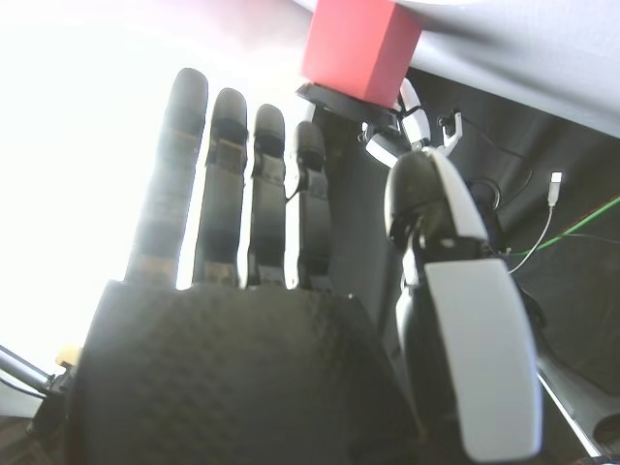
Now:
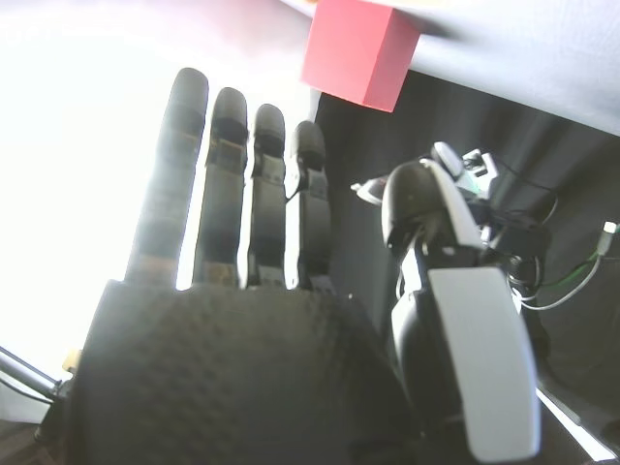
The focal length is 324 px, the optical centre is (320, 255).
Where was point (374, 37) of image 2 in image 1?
[376, 32]
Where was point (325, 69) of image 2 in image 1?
[326, 64]
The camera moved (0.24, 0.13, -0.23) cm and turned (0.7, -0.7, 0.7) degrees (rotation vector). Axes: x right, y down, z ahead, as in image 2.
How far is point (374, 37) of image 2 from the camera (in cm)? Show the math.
Match in image 1: (376, 32)
Lens distortion: small
With the camera's turn undone = (376, 32) rotated by (-0.7, 0.7, -0.7) degrees = (377, 37)
Parallax in x = 377 - 374 = 3 px, too small to triangulate
Depth by eye ≈ 36.4 cm
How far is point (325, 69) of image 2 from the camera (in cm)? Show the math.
Match in image 1: (326, 64)
Lens distortion: small
With the camera's turn undone = (326, 64) rotated by (-0.7, 0.7, -0.7) degrees = (328, 69)
Parallax in x = 328 - 325 = 3 px, too small to triangulate
Depth by eye ≈ 40.5 cm
